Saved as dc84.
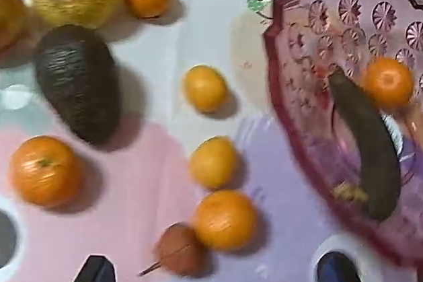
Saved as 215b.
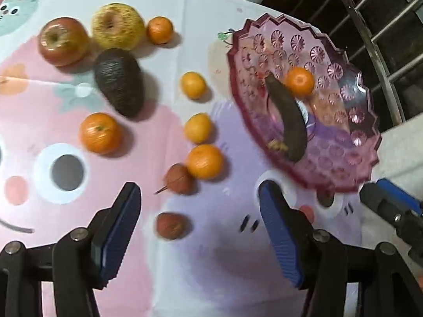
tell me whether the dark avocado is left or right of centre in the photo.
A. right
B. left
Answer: B. left
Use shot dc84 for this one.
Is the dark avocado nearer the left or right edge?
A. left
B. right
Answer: A. left
